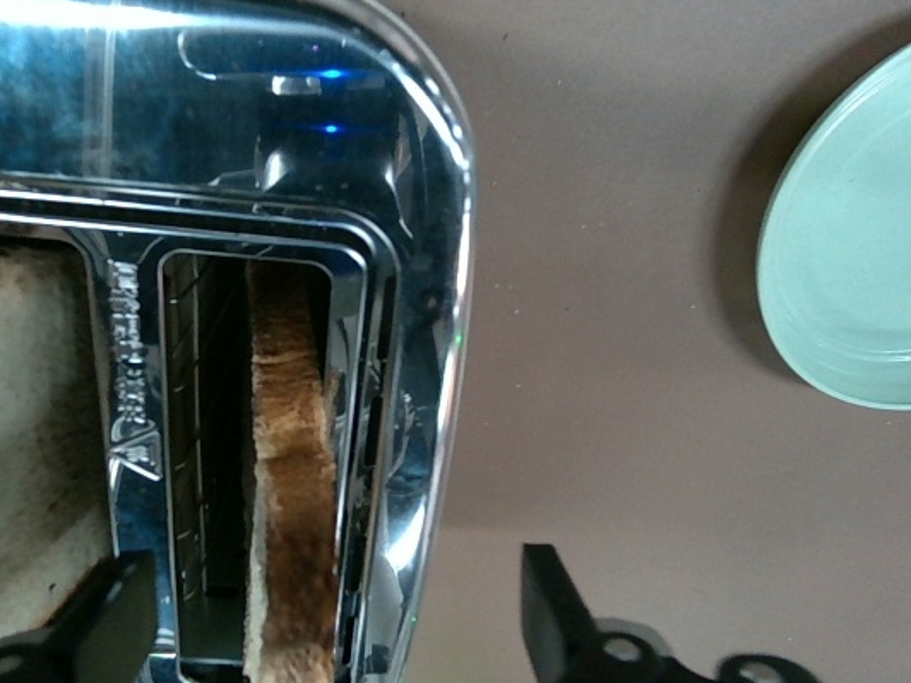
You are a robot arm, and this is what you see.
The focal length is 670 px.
With the gripper not moving, is it right or left that the mint-green plate at pixel [845, 230] must go in the image to align with it? left
If the slice were slid to the toaster, which way would it move in the image, down or up? up
Which way, right or left, should the slice be shifted to be centred horizontally in the image? right
The toaster: which way does the mint-green plate at pixel [845, 230] have to move to get there, right or left? left
If the robot picked up the toaster and carried it to the mint-green plate at pixel [845, 230], would that object end up farther from the camera or closer to it than where it started? farther
For the slice to reach the mint-green plate at pixel [845, 230], which depth direction relative to the camera is needed: farther or closer? farther
